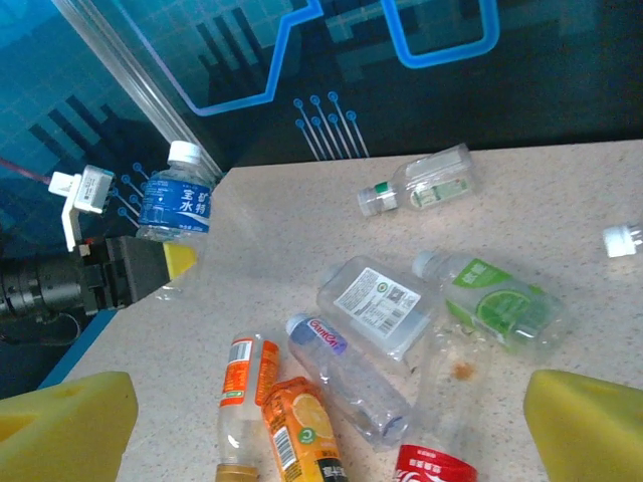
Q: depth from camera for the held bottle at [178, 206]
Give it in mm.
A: 372 millimetres
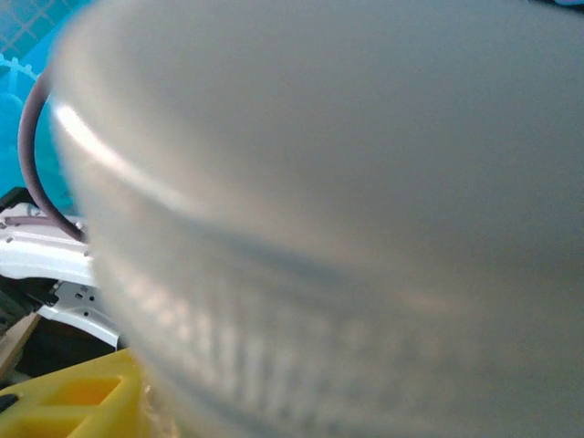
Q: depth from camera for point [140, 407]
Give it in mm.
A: 66 millimetres
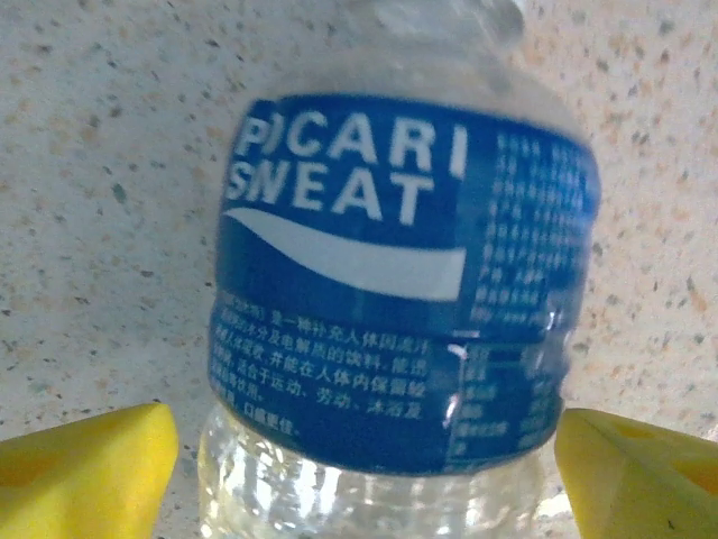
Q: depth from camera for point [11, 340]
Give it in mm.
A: 122 millimetres
